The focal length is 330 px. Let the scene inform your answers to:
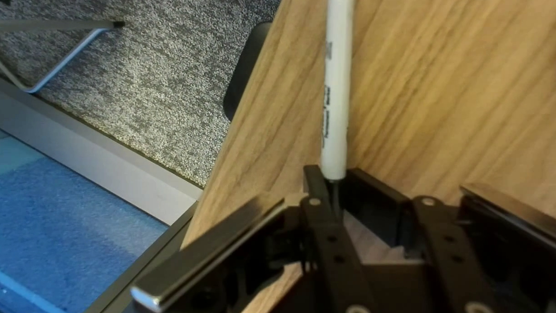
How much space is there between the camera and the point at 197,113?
0.948 metres

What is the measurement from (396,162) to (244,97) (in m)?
0.082

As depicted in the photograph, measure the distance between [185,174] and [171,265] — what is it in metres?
0.978

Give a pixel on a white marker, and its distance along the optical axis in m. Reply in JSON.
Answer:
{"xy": [338, 81], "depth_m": 0.144}

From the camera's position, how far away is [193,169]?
102.0cm

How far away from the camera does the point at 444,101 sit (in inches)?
5.68

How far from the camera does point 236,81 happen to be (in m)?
0.202

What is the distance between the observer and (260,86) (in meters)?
0.167

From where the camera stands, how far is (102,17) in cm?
92.5

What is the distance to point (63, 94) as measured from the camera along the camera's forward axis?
1059mm

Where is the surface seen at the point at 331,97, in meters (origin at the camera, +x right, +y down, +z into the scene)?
(0.023, -0.026, 0.147)

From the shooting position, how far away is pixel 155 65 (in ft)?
3.055

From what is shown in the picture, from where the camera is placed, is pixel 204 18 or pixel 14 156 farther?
pixel 14 156

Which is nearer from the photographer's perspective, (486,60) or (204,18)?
(486,60)

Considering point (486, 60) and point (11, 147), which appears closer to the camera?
point (486, 60)

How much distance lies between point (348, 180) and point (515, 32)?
8.9cm

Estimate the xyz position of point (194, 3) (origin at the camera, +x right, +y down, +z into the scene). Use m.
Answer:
(-0.209, -0.385, 0.839)

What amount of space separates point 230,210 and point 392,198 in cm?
10.2
